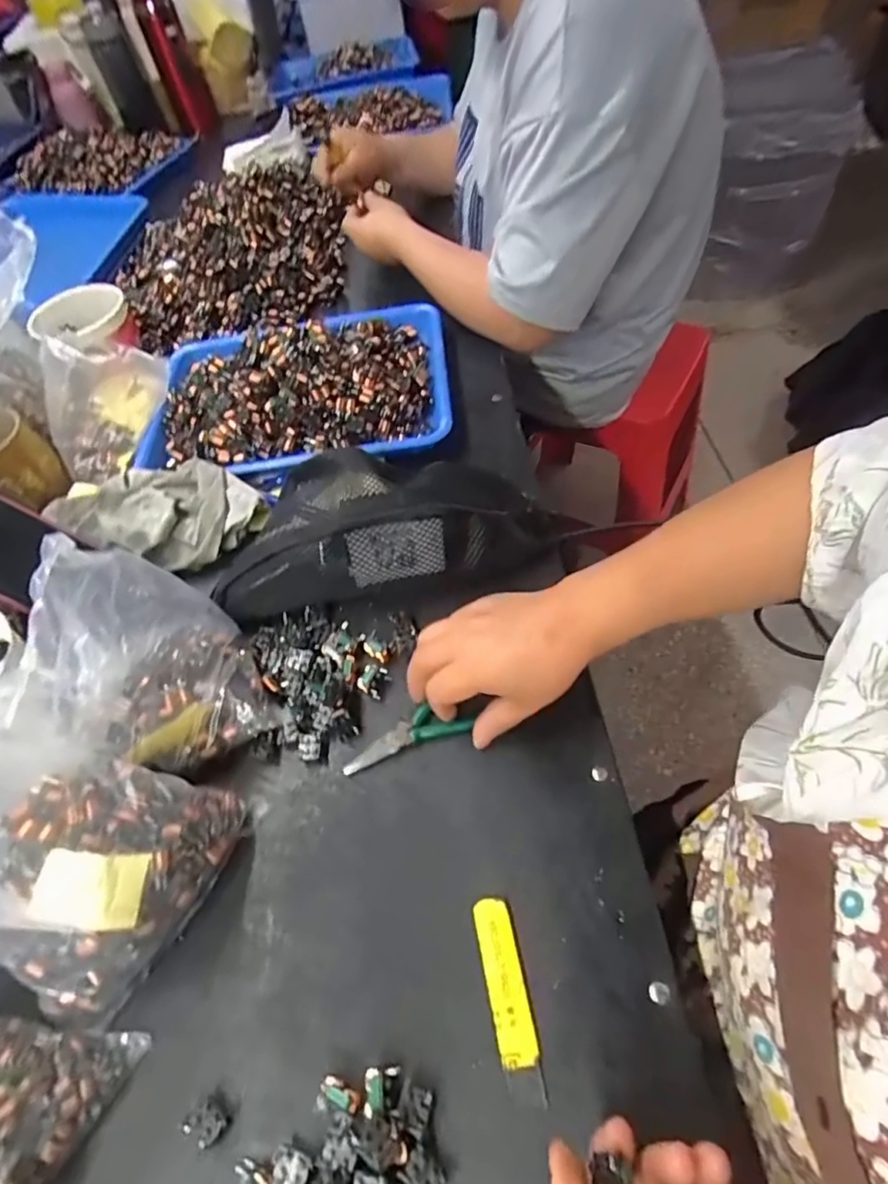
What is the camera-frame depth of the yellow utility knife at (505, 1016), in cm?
33.3
